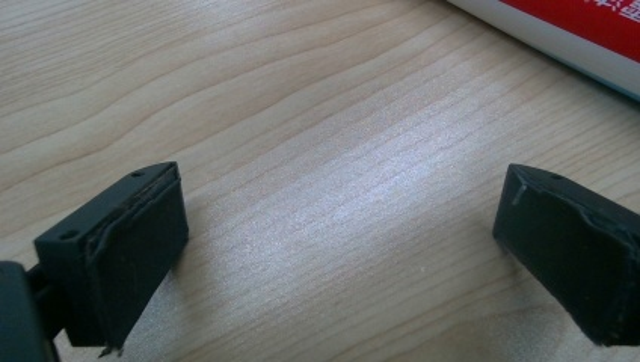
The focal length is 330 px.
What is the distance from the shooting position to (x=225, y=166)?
109mm

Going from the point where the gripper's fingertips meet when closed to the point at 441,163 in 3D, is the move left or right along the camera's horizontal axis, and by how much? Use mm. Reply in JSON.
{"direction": "right", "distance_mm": 31}

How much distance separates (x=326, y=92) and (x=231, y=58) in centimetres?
4.0

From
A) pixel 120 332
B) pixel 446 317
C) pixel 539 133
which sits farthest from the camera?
pixel 539 133

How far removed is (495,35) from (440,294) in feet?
0.352

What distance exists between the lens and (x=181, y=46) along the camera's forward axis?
0.420 feet

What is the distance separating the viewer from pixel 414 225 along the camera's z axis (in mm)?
103

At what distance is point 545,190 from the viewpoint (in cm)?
6.6

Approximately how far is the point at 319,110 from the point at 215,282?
0.219 feet

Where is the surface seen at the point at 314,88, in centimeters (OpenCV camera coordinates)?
(-0.2, -3.5, 12.2)

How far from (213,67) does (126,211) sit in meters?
0.076

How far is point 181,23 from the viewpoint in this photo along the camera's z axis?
5.22 inches

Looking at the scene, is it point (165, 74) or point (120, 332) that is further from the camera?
point (165, 74)

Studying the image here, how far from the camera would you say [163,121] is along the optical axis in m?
0.115

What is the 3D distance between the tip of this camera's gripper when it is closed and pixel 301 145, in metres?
0.022

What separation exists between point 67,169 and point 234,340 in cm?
7.9

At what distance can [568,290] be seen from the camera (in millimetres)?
63

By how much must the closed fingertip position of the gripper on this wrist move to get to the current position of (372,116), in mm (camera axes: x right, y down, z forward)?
(9, -25, 6)

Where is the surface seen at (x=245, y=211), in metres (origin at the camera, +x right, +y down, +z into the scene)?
(-0.024, 0.010, 0.104)

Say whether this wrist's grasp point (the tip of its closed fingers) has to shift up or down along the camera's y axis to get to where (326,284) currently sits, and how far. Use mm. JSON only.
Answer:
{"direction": "down", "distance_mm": 28}

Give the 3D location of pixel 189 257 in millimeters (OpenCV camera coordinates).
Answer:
(-39, 23, 98)

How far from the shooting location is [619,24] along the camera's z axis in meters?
0.102

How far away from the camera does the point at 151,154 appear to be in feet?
0.362

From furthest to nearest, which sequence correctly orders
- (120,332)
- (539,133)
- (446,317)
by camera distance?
(539,133) → (446,317) → (120,332)

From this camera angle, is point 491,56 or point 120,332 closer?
point 120,332

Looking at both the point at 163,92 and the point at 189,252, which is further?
the point at 163,92
